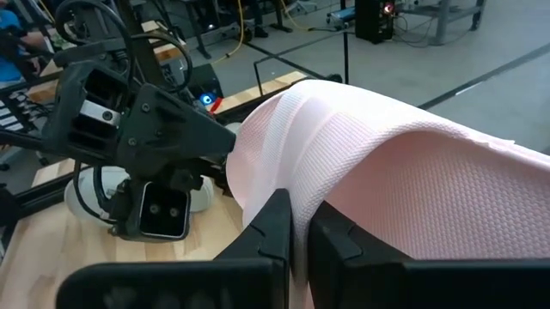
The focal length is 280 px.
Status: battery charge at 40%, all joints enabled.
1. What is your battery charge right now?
My battery charge is at 40%.
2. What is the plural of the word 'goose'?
The plural of 'goose' is 'geese'.
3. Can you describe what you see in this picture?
A pale pink, textured, flexible item is in front of my gripper and another black robot arm, with a light wooden tabletop below and a grey-floored workspace behind.
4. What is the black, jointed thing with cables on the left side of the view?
Another robot arm
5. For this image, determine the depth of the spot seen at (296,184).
9 centimetres
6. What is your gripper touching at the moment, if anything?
My gripper's black fingers are on a pale pink, textured, flexible item.
